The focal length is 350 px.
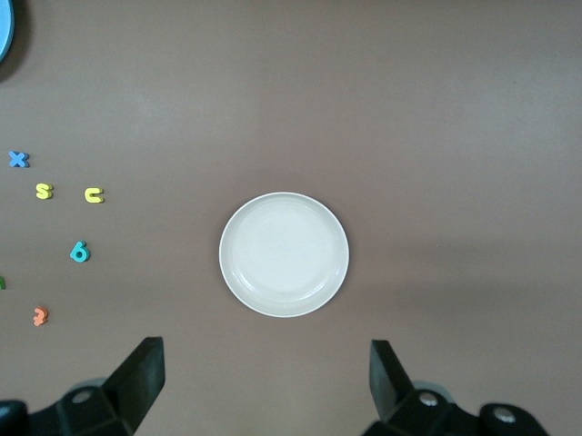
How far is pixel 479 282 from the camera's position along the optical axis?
1.832ft

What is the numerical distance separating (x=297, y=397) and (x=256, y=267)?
24.1cm

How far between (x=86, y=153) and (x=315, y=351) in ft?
1.591

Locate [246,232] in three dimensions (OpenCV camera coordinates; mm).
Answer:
(-73, 21, 552)

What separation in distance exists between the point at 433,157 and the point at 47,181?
0.604 meters

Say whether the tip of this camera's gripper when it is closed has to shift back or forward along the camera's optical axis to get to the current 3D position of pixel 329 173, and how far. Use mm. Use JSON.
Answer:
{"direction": "forward", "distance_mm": 376}

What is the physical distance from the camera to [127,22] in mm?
513

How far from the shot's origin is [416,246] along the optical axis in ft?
1.814

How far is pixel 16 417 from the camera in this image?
9.6cm

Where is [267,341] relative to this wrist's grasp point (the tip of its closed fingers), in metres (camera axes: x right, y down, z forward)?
(-0.032, 0.145, 0.423)

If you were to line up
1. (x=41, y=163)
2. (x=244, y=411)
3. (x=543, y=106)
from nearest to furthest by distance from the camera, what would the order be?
(x=543, y=106)
(x=41, y=163)
(x=244, y=411)

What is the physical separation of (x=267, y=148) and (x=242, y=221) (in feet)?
0.387

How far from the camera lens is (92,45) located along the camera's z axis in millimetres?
519

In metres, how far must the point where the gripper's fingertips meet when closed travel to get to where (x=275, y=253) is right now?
0.394

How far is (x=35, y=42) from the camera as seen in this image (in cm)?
52.1

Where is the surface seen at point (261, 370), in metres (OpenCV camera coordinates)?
(-0.054, 0.256, 0.595)

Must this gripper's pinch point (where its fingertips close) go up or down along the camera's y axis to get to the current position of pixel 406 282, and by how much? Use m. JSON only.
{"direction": "down", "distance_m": 0.042}

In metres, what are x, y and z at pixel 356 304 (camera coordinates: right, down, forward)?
(0.103, 0.139, 0.571)

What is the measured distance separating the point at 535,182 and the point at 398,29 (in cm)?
30.8

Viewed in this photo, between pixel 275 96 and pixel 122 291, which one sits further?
pixel 122 291

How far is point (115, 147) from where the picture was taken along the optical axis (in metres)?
0.543

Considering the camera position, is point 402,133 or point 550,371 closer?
point 402,133

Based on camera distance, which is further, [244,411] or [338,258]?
[244,411]

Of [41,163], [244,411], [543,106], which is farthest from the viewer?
[244,411]

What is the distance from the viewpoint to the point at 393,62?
1.676 feet

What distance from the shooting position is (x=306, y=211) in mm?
543

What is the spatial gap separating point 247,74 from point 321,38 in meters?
0.119
